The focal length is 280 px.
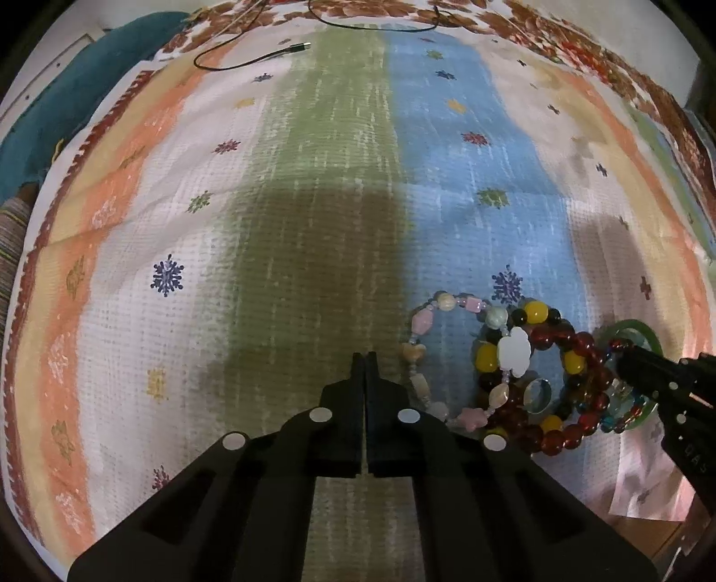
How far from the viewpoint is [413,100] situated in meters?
0.187

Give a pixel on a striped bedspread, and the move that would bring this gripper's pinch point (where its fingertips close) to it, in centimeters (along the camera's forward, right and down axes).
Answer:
[313,188], offset (1.9, -2.8, -9.7)

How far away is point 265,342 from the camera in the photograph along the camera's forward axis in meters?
0.120

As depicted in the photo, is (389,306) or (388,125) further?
(388,125)

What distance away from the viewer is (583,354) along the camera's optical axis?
0.111 meters

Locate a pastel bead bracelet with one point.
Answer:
(423,323)

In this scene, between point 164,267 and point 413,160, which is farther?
point 413,160

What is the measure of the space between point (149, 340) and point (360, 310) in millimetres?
117

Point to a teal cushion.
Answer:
(49, 112)

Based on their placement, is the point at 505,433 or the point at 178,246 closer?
the point at 505,433

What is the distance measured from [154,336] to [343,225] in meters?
0.121

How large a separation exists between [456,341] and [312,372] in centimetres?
6.8

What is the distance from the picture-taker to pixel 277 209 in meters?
0.143

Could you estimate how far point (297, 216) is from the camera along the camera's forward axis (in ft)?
0.467

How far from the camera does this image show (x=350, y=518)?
0.093 m

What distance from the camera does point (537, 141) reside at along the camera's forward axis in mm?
177

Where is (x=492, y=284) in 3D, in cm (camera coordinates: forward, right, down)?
(13.4, 6.8, -0.6)

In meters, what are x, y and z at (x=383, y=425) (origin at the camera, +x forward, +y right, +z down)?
(0.069, 0.006, 0.035)

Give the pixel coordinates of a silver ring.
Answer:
[537,394]

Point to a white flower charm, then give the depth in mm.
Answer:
(513, 354), 112 mm

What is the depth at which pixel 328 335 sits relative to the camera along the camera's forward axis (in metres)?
0.123

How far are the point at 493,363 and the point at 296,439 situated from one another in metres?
0.100

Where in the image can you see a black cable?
(251,61)
